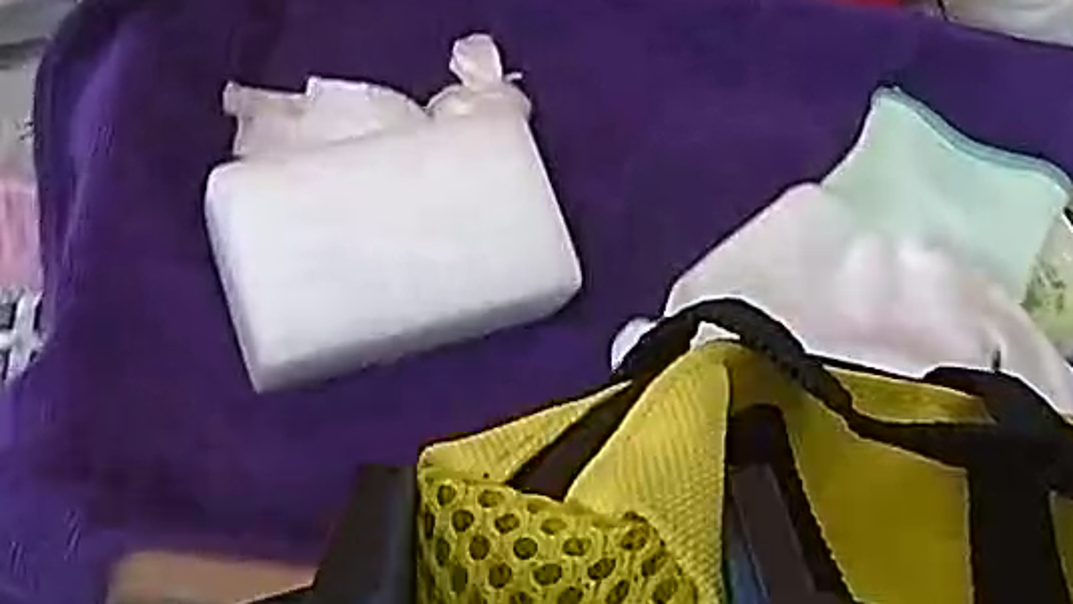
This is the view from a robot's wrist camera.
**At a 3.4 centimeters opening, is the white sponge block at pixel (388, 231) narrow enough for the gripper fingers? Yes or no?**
no

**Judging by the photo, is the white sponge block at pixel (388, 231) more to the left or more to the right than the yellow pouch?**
left

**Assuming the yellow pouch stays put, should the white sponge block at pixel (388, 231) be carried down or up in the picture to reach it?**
down

